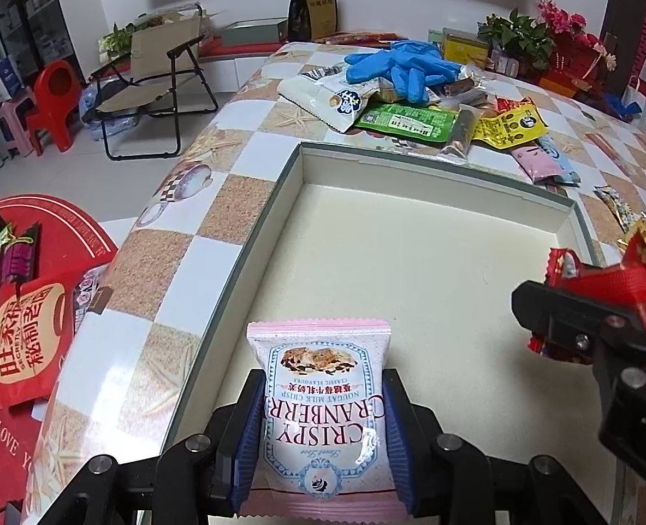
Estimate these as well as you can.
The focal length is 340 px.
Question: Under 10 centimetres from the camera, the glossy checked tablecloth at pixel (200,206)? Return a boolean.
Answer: false

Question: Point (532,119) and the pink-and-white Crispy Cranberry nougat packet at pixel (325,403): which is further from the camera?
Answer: point (532,119)

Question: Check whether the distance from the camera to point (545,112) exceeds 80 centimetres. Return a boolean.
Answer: false

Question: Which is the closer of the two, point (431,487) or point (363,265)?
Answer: point (431,487)

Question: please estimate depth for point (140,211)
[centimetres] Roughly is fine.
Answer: 108 centimetres

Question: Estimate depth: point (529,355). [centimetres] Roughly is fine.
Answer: 16 centimetres

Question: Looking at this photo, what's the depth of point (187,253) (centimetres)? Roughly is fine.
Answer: 20 centimetres

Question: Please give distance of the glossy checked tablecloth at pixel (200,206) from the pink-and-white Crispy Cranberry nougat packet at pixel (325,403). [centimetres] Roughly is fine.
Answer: 18 centimetres

